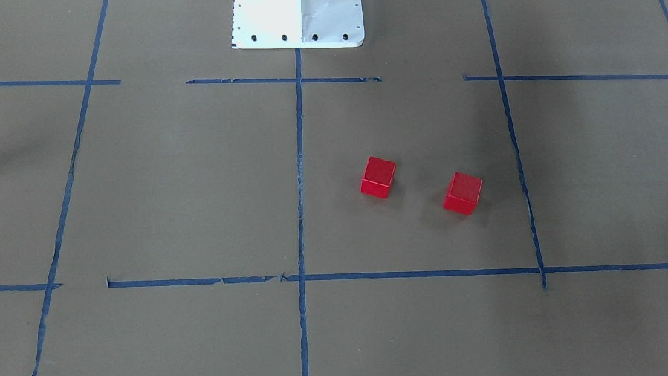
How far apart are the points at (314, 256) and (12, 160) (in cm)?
55.7
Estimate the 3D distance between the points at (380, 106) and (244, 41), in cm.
30.3
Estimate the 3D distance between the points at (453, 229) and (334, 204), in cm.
21.1
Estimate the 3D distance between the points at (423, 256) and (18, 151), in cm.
73.4
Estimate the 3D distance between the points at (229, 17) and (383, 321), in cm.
69.2
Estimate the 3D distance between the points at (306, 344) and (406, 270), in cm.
20.3
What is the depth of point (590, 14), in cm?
110.9
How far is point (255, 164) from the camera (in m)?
0.918
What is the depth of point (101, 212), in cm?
87.0
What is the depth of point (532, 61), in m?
1.042
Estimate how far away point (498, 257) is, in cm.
86.3
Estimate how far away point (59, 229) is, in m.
0.852
